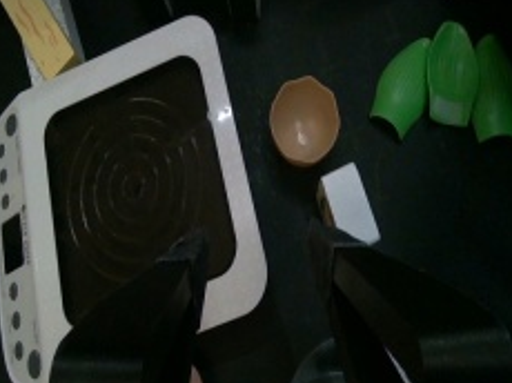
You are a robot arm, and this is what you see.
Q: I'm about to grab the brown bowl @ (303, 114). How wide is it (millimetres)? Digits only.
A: 43
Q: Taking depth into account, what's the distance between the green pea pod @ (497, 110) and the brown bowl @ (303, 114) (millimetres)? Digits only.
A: 124
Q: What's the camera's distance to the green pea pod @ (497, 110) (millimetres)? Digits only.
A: 223
